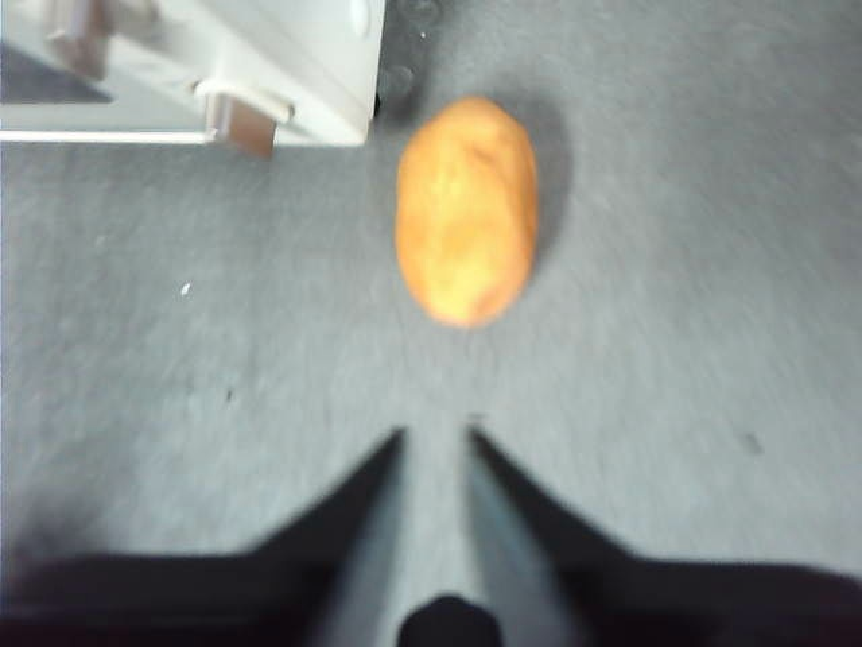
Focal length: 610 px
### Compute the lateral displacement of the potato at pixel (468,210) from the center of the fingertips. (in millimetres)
Right by 11mm.

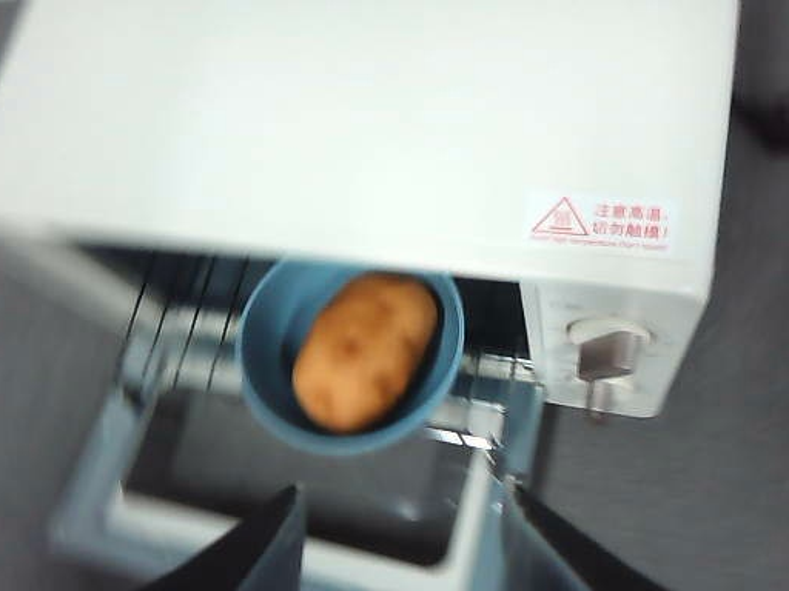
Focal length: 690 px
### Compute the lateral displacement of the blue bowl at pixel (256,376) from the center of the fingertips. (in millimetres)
Left by 81mm.

